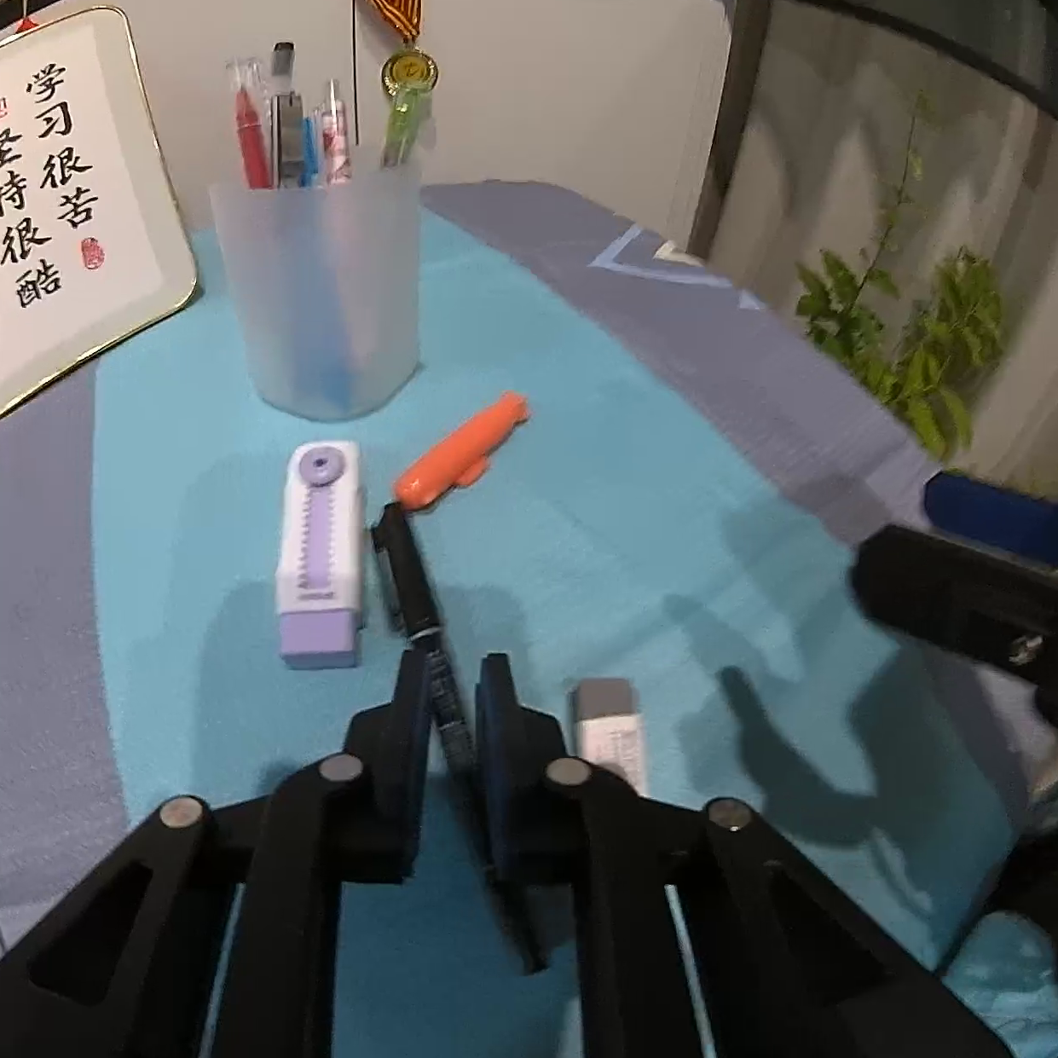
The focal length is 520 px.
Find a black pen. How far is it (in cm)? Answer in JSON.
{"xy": [413, 591], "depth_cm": 14.5}
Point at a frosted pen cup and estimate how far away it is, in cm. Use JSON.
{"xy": [320, 297], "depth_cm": 15.6}
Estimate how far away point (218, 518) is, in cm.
16.8
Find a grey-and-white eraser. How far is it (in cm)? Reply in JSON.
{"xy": [611, 731], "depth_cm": 11.7}
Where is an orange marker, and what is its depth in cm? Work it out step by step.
Position in the image: (465, 450)
Edge pixels: (449, 434), (481, 475)
Span in the image = sqrt((481 - 449)^2 + (475 - 434)^2) = 52 px
Actual span ≈ 1.8 cm
Distance from the camera = focal length * actual span / span in the image = 520 * 1.8 / 52 = 18.0 cm
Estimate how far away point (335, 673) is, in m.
0.137
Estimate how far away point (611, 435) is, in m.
0.200
